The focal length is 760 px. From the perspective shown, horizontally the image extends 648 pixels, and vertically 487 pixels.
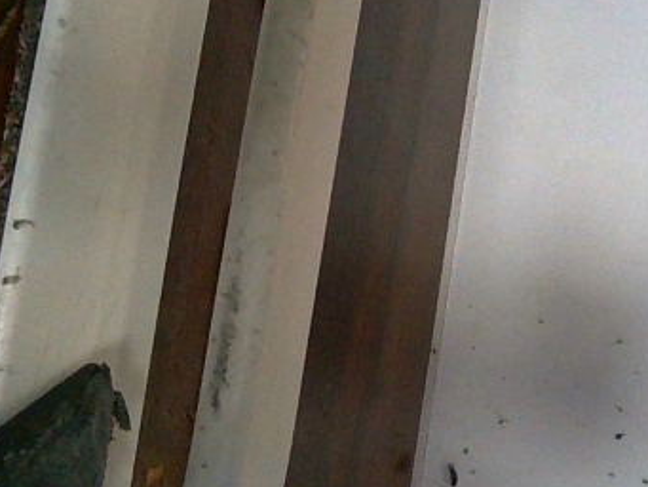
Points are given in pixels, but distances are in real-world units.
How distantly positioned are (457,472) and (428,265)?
0.222 feet

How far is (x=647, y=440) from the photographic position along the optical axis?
217mm

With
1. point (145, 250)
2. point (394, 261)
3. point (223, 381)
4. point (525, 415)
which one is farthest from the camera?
point (525, 415)

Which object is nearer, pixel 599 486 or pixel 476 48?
pixel 599 486

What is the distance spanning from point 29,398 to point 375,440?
0.13 meters

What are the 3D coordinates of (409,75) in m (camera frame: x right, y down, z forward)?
(0.023, -0.045, 0.202)

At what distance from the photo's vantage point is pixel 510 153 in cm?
24.5

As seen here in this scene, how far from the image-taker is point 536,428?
0.23 m

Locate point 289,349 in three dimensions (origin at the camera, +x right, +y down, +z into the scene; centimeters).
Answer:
(-0.4, 1.3, 9.4)

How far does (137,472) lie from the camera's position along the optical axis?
11.4 cm

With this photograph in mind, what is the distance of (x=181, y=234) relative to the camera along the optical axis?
12.3 cm

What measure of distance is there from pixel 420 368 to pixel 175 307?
134 mm

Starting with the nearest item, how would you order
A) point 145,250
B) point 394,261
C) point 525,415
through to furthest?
point 145,250 → point 394,261 → point 525,415

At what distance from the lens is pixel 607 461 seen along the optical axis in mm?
221

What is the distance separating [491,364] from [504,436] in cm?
2.3

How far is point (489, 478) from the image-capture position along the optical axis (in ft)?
0.77

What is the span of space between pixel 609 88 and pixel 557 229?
0.153ft

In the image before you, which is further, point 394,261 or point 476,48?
point 476,48

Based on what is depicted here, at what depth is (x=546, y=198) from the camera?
0.24 m

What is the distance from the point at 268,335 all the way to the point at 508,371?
0.539ft

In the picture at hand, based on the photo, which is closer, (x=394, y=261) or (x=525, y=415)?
(x=394, y=261)

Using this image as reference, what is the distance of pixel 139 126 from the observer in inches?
4.33

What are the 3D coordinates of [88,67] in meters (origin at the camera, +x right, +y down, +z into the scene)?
(-0.031, -0.023, 0.101)
